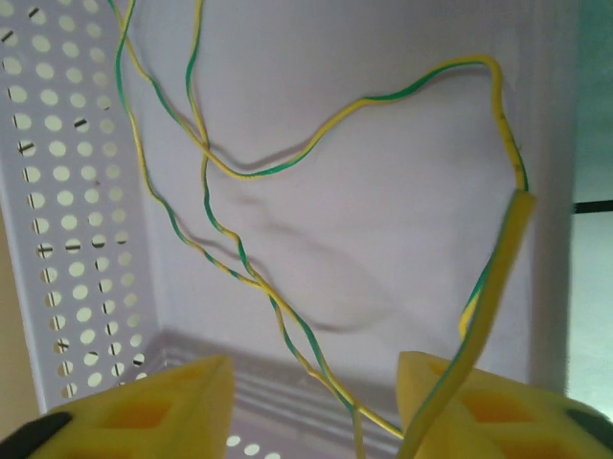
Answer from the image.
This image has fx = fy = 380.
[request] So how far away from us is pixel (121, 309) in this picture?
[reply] About 251 mm.
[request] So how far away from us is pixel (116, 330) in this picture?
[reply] About 250 mm.
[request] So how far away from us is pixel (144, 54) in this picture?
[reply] About 240 mm.
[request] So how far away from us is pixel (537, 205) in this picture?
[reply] About 138 mm.
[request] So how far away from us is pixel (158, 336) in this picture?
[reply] About 274 mm.
